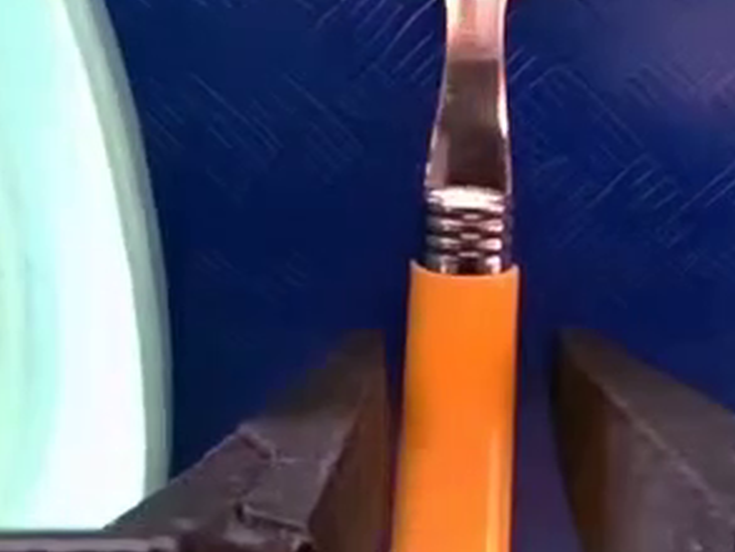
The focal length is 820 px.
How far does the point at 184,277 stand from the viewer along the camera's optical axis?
0.367 feet

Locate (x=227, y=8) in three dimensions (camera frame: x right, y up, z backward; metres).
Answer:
(-0.018, 0.034, -0.101)

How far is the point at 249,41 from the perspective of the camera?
10.2 centimetres

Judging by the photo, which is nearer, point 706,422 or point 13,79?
point 706,422

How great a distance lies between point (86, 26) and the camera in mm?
98

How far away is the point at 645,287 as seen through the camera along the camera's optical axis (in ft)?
0.34

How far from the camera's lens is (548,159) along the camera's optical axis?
0.10 metres

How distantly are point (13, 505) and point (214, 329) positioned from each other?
0.04 metres

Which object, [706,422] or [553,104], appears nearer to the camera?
[706,422]

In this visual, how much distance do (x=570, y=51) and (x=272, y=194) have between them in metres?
0.04

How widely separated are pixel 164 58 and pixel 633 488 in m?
0.07

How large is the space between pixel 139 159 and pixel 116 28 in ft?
0.06

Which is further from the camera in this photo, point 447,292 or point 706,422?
point 447,292

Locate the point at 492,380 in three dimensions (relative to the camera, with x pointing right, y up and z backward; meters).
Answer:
(0.016, -0.013, -0.101)

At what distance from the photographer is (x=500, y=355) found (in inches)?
3.95

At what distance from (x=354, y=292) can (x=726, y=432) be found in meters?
0.05

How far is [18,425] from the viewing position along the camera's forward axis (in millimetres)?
116

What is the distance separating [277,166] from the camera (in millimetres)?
105

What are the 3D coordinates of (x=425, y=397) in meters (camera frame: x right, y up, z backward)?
(0.007, -0.015, -0.102)

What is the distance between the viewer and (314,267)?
0.356 ft

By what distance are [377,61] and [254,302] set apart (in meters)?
0.04
